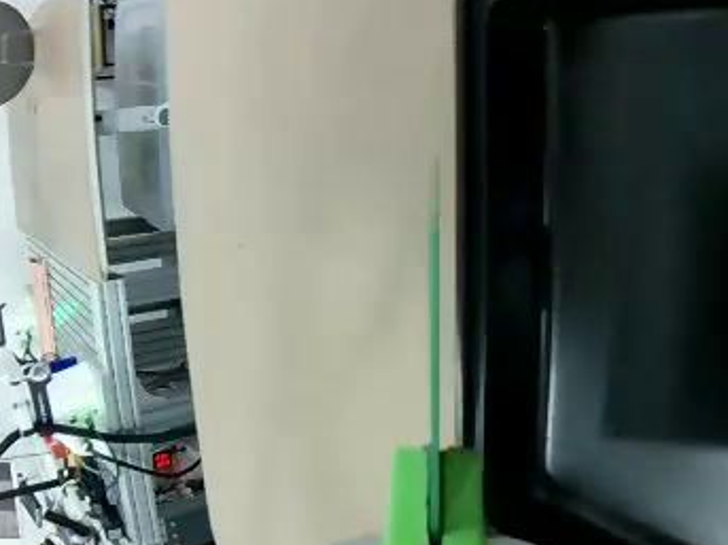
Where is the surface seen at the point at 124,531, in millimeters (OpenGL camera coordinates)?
(-559, -590, -1621)

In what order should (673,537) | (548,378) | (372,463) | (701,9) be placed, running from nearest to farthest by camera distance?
(701,9), (673,537), (548,378), (372,463)

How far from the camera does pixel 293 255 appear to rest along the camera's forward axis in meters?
0.398

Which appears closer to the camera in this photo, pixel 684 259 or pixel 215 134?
pixel 684 259

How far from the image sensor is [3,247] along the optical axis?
271.3 cm

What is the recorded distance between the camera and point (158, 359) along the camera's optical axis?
2.071 m

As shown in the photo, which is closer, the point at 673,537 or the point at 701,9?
the point at 701,9

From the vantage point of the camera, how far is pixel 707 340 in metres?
0.196

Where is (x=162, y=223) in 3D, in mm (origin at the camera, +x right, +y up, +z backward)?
(-453, 110, -1659)

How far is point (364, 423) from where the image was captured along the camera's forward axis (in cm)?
36.2

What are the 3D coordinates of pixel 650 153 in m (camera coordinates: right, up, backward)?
(0.082, 0.034, -0.205)

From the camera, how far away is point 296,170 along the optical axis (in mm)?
381

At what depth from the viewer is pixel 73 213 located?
1.491 meters

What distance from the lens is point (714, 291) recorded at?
19.3cm

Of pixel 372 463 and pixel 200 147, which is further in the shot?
pixel 200 147

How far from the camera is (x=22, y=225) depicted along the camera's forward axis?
2.121 metres

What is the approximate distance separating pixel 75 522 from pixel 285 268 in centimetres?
157.1

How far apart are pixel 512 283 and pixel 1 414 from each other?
4.827 ft

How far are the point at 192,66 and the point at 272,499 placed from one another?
28.8 cm

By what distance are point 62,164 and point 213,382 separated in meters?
1.178

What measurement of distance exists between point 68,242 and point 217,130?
4.105ft

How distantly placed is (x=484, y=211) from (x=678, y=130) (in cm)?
6.3

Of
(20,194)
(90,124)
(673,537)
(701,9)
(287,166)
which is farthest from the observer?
(20,194)
